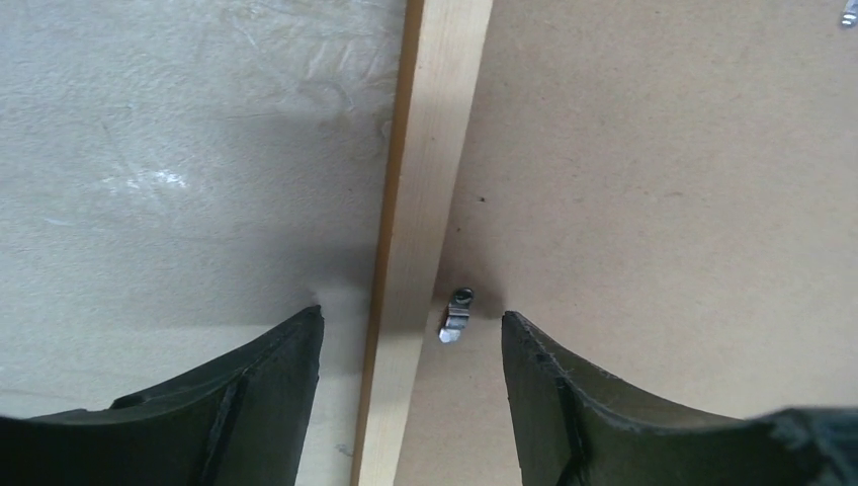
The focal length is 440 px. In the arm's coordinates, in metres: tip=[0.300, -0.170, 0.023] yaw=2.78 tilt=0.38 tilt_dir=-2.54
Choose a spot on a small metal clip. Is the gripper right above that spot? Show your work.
Small metal clip: at (462, 296)
Going straight down, the gripper lands at: (412, 318)
Gap right in the image ~ 0.020 m
Gap up in the image ~ 0.002 m
Image right, in the arm's axes = (cos(yaw), sin(yaw)) = (cos(2.78), sin(2.78)) = (-0.935, 0.354)
Image up, in the arm's axes = (-sin(yaw), cos(yaw)) = (-0.354, -0.935)
Move = gap right * image right + gap up * image up = 0.020 * (-0.935, 0.354) + 0.002 * (-0.354, -0.935) = (-0.019, 0.005) m
Target = tip + move = (0.300, -0.170) + (-0.019, 0.005) = (0.281, -0.165) m
Distance to move = sqrt((-0.019)**2 + 0.005**2) = 0.01965 m
Lined up (within 0.02 m)? 0.01965 < 0.02, so yes
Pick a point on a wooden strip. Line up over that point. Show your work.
Wooden strip: at (445, 22)
Going straight down, the gripper lands at: (412, 318)
Gap right in the image ~ 0.008 m
Gap up in the image ~ 0.091 m
Image right, in the arm's axes = (cos(yaw), sin(yaw)) = (cos(2.78), sin(2.78)) = (-0.935, 0.354)
Image up, in the arm's axes = (-sin(yaw), cos(yaw)) = (-0.354, -0.935)
Move = gap right * image right + gap up * image up = 0.008 * (-0.935, 0.354) + 0.091 * (-0.354, -0.935) = (-0.040, -0.082) m
Target = tip + move = (0.300, -0.170) + (-0.040, -0.082) = (0.260, -0.252) m
Distance to move = sqrt((-0.040)**2 + (-0.082)**2) = 0.091 m
Lined up already (within 0.02 m)? 0.091 >= 0.02, so no
